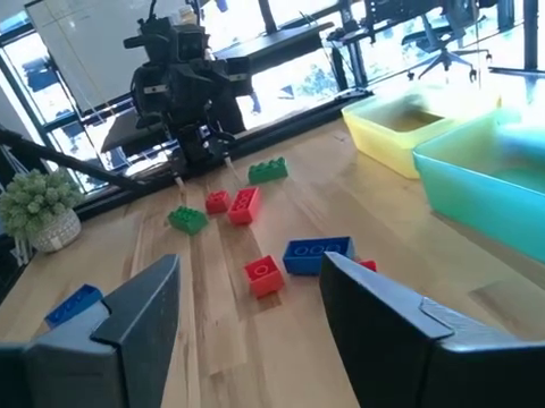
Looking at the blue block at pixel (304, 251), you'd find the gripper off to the left in this shot.
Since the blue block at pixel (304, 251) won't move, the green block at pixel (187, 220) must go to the right in the image to meet it.
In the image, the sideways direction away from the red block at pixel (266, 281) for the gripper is left.
